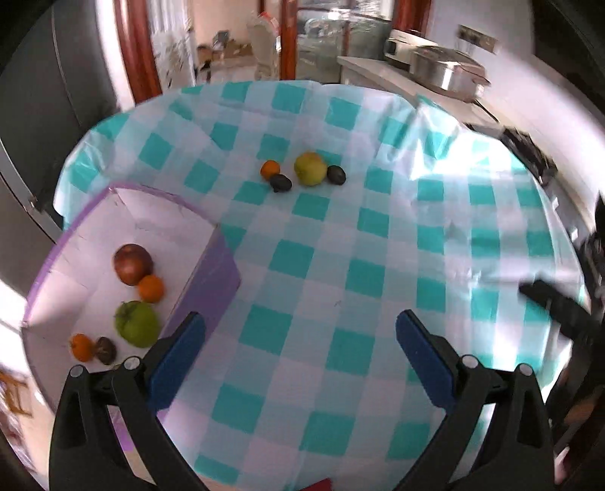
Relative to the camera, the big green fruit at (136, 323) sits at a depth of 0.215 metres.
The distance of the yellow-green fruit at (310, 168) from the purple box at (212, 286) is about 0.266 metres.
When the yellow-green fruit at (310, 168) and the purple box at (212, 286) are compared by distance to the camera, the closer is the purple box.
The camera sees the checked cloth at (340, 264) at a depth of 0.335 metres.
